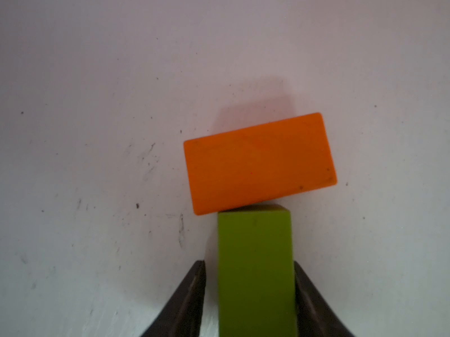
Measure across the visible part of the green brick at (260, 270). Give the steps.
Physical size ≈ 3.0 cm
Edge pixels: (218, 271), (293, 270)
Apparent size = sqrt((293 - 218)^2 + (271 - 270)^2) = 75 px
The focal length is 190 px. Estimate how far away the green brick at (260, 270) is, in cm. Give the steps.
Depth = focal length * physical size / apparent size = 190 * 3.0 / 75 = 7.6 cm
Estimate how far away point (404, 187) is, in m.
0.103
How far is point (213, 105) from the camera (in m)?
0.108
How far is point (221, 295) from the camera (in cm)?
7.6
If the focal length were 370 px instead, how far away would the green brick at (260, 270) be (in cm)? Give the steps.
Depth = focal length * physical size / apparent size = 370 * 3.0 / 75 = 14.8 cm
